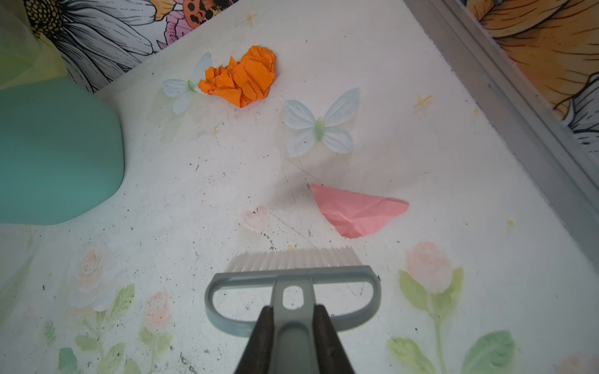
Pulled directly away from the camera, would the flatter pink paper scrap @ x=358, y=213 lead the way ahead of the grey-blue brush @ x=294, y=344?
=> Yes.
Sweeping a vertical line from the image's left edge toward its right, would it reach the flatter pink paper scrap @ x=358, y=213 before the orange paper scrap @ x=240, y=82?
=> No.
If the orange paper scrap @ x=240, y=82 stays put and the flatter pink paper scrap @ x=358, y=213 is nudged sideways toward it, is the flatter pink paper scrap @ x=358, y=213 nudged right or left?
=> Left.
If you crop this photo from the top edge downward, is the flatter pink paper scrap @ x=358, y=213 the last of the two to be cut away, compared with the grey-blue brush @ x=294, y=344?
=> No.
If a waterline drawn on the image rose steadily from its bottom edge, which of the grey-blue brush @ x=294, y=344 or the orange paper scrap @ x=240, y=82 would it reach first?
=> The grey-blue brush.
